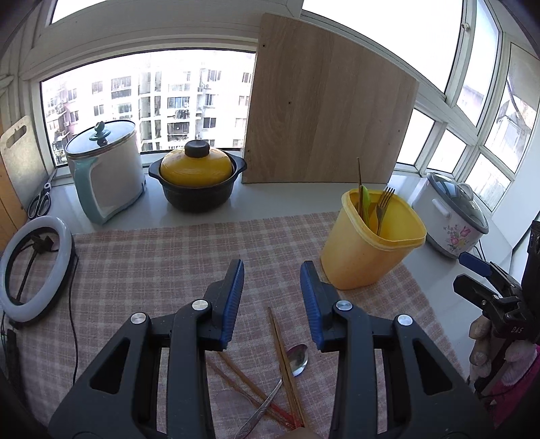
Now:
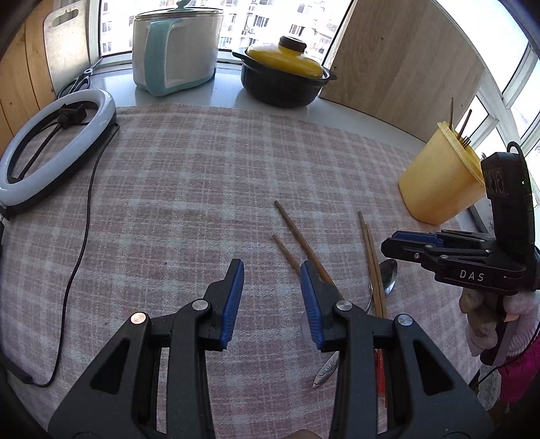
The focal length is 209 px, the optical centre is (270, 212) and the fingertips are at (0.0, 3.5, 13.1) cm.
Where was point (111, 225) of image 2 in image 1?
[90, 341]
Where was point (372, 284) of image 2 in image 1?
[281, 368]
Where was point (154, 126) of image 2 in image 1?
[102, 257]
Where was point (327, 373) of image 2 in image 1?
[245, 432]
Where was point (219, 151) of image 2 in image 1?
[149, 277]
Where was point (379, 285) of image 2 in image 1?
[286, 369]
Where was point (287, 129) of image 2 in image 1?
[203, 239]
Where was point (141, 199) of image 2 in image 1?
[104, 322]
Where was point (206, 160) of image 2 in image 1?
[140, 287]
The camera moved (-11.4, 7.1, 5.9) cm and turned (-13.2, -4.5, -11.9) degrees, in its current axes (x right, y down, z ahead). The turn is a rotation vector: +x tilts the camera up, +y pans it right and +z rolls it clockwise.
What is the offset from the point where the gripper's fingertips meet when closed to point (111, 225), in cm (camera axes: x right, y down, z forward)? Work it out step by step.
Same point in image 1: (90, 341)
Lens distortion: too large to triangulate
Estimated depth ≈ 15.7 cm
Right of the camera ≈ -15.3 cm
Down from the camera ≈ 1.2 cm
From the fingertips = (right, down, depth) - fingertips = (-15.3, 1.2, 15.7) - (0.0, 3.5, 13.1) = (-15.3, -2.3, 2.6) cm
Is that point where the fingertips would close? no
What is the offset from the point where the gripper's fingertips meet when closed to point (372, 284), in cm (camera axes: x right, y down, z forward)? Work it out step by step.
Same point in image 1: (281, 368)
Lens distortion: too large to triangulate
Estimated depth ≈ 19.6 cm
Right of the camera ≈ 11.0 cm
Down from the camera ≈ 7.7 cm
From the fingertips = (right, down, depth) - fingertips = (11.0, 7.7, 19.6) - (0.0, 3.5, 13.1) = (11.0, 4.2, 6.5) cm
Is that point where the fingertips would close? no
